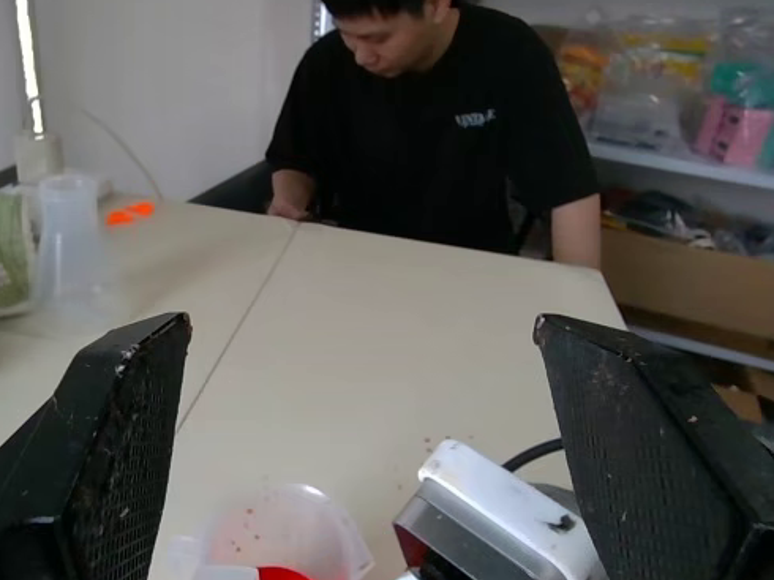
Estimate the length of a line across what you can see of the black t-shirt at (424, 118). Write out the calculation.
True span ≈ 50.0 cm
Endpoints: (288, 98), (585, 143)
Span in the image = √((585 - 288)² + (143 - 98)²) = 300 px
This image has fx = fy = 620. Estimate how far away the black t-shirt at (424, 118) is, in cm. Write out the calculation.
Distance from the camera = focal length × true span / span in the image = 620 × 50.0 / 300 = 103.3 cm
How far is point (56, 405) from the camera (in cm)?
6.9
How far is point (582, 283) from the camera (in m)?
0.772
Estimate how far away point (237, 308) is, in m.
0.622
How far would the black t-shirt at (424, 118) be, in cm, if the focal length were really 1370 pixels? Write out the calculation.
Distance from the camera = focal length × true span / span in the image = 1370 × 50.0 / 300 = 228.3 cm
